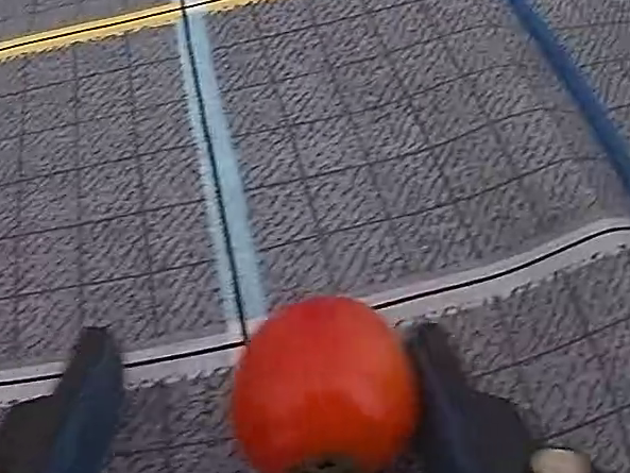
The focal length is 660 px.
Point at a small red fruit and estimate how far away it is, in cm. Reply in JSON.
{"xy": [323, 385], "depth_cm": 9.6}
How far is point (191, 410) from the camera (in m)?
0.123
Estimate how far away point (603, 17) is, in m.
0.183
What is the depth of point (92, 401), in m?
0.096
